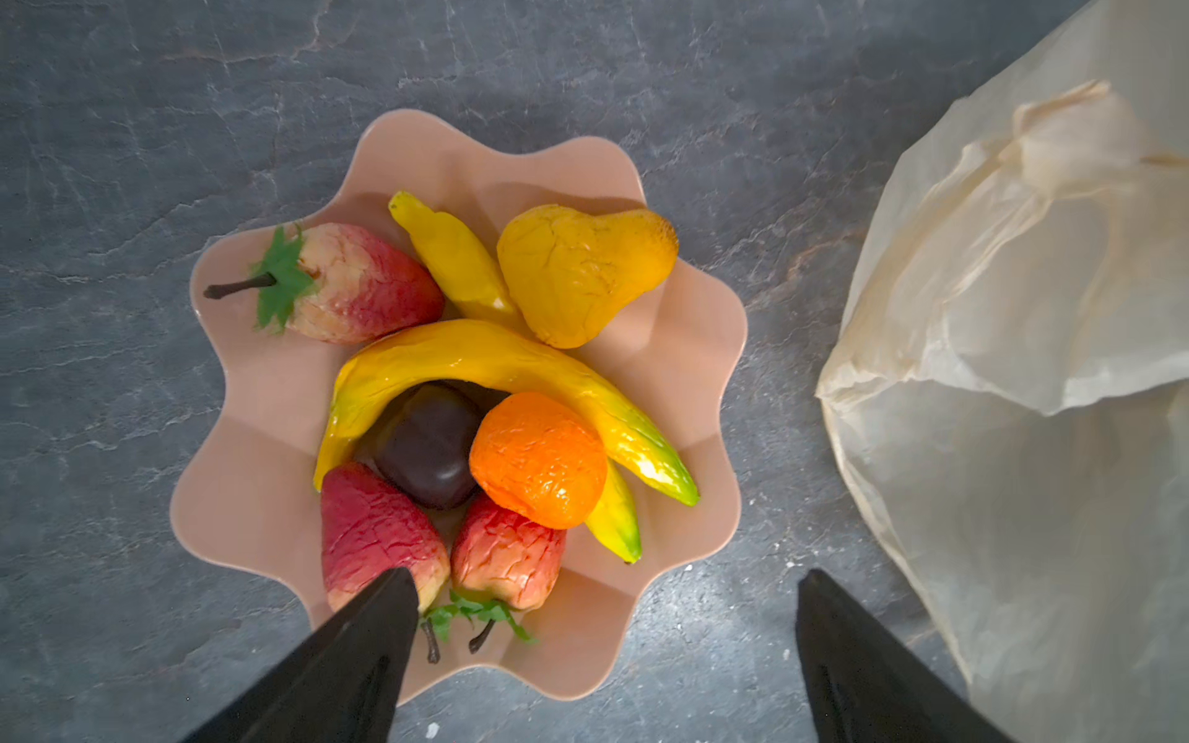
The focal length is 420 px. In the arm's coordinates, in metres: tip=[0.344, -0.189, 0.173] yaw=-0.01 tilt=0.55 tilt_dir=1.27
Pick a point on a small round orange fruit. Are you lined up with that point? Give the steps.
Small round orange fruit: at (539, 457)
Where the gripper would land: (564, 507)
Error right in the image ≈ -0.010 m
Error up in the image ≈ 0.020 m
Image right, in the arm's axes = (cos(yaw), sin(yaw)) = (cos(-0.01), sin(-0.01)) = (1.000, -0.010)
Image up, in the arm's axes = (-sin(yaw), cos(yaw)) = (0.010, 1.000)
Move = error right * image right + error up * image up = -0.010 * (1.000, -0.010) + 0.020 * (0.010, 1.000) = (-0.010, 0.020) m
Target = tip + move = (0.344, -0.189) + (-0.010, 0.020) = (0.334, -0.169) m
Length of the move = sqrt((-0.010)^2 + 0.020^2) = 0.022 m
Lined up (within 0.02 m)? 0.022 >= 0.02, so no
